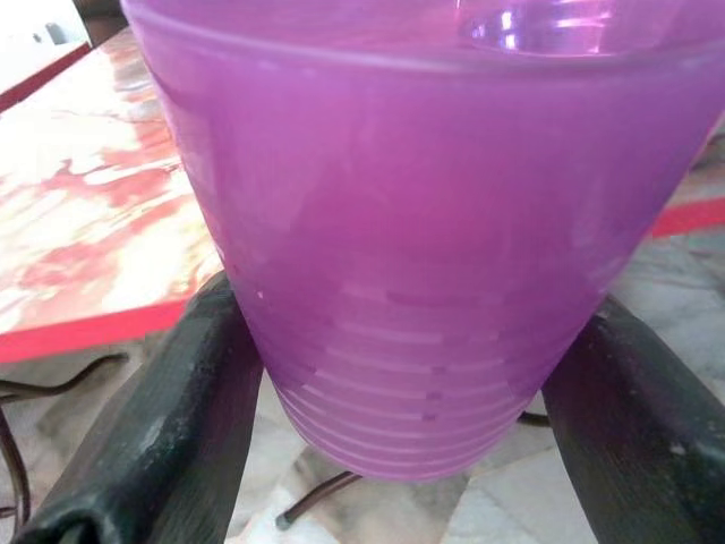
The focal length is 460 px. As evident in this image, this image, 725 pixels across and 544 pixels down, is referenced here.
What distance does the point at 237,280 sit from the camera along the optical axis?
0.07m

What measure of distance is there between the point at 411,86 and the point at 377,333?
0.096 ft

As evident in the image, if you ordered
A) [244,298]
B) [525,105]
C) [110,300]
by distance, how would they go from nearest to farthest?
[525,105] → [244,298] → [110,300]

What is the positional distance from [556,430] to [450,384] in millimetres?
28

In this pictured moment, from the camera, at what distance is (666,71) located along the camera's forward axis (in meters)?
0.05

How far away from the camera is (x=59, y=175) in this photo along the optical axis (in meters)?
0.33

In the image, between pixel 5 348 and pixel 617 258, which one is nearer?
pixel 617 258

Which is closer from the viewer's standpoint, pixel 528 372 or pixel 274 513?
pixel 528 372

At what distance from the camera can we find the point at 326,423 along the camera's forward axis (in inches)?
3.18

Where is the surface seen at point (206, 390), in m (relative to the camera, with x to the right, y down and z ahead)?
(-0.021, 0.016, 0.060)

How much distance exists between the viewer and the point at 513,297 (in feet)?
0.18

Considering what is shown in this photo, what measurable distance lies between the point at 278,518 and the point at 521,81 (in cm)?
91.5

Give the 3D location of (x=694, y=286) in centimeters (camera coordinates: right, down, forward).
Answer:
(59.2, 3.4, 81.7)

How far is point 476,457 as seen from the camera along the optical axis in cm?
9.1

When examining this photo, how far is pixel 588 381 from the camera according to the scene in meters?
0.07

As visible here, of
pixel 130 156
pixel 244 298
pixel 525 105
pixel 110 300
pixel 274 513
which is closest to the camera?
pixel 525 105

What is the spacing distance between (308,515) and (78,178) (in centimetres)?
71.1

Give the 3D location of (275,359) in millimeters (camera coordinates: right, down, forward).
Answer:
(-15, 15, 75)

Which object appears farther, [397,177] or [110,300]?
[110,300]

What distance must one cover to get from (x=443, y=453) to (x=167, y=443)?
0.05 meters

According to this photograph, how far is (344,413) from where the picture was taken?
7.5 cm

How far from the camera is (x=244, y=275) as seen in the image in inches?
2.44
